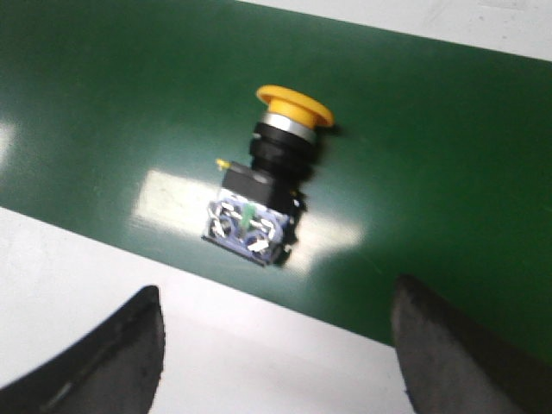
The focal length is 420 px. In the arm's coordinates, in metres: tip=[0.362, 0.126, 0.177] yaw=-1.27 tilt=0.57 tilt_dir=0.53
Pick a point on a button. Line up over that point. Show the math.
Button: pixel (263, 194)
Going straight down, the gripper lands at: (311, 299)
Offset right in the image ≈ -0.018 m
Offset up in the image ≈ 0.049 m
Image right, in the arm's axes = (cos(yaw), sin(yaw)) = (cos(-1.27), sin(-1.27)) = (0.296, -0.955)
Image up, in the arm's axes = (-sin(yaw), cos(yaw)) = (0.955, 0.296)
Move = offset right × image right + offset up × image up = -0.018 × (0.296, -0.955) + 0.049 × (0.955, 0.296) = (0.041, 0.032) m
New position = tip + move = (0.362, 0.126) + (0.041, 0.032) = (0.403, 0.158) m
Length of the move = √(0.041² + 0.032²) = 0.052 m
Lined up before the move (within 0.02 m)? 0.052 ≥ 0.02, so no
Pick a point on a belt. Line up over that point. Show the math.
Belt: pixel (103, 103)
Going straight down, the gripper lands at: (311, 299)
Offset right in the image ≈ -0.116 m
Offset up in the image ≈ 0.112 m
Image right, in the arm's axes = (cos(yaw), sin(yaw)) = (cos(-1.27), sin(-1.27)) = (0.296, -0.955)
Image up, in the arm's axes = (-sin(yaw), cos(yaw)) = (0.955, 0.296)
Move = offset right × image right + offset up × image up = -0.116 × (0.296, -0.955) + 0.112 × (0.955, 0.296) = (0.073, 0.144) m
New position = tip + move = (0.362, 0.126) + (0.073, 0.144) = (0.435, 0.270) m
Length of the move = √(0.073² + 0.144²) = 0.161 m
Lined up before the move (within 0.02 m)? 0.161 ≥ 0.02, so no
